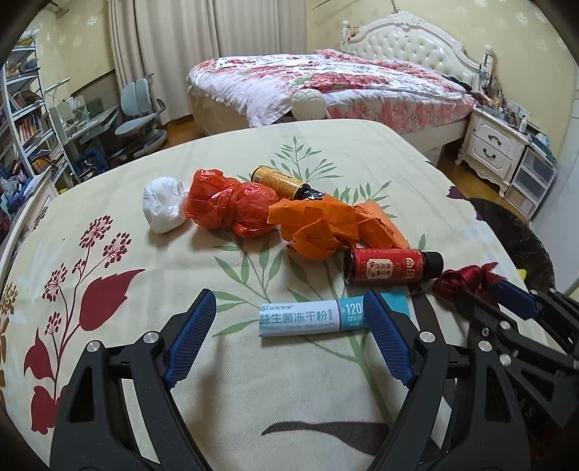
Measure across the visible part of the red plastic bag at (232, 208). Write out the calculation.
True size ≈ 3.6 cm
Endpoints: (226, 228), (240, 183)
Size in pixels = √((240 − 226)² + (228 − 183)²) = 47 px
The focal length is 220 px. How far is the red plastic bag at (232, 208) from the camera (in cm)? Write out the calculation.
Distance from the camera = focal length × true size ÷ size in pixels = 220 × 3.6 ÷ 47 = 16.9 cm
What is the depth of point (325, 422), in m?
0.084
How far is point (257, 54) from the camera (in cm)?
212.9
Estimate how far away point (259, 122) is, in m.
0.543
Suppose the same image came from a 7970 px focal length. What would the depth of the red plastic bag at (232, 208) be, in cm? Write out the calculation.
Distance from the camera = focal length × true size ÷ size in pixels = 7970 × 3.6 ÷ 47 = 610.5 cm
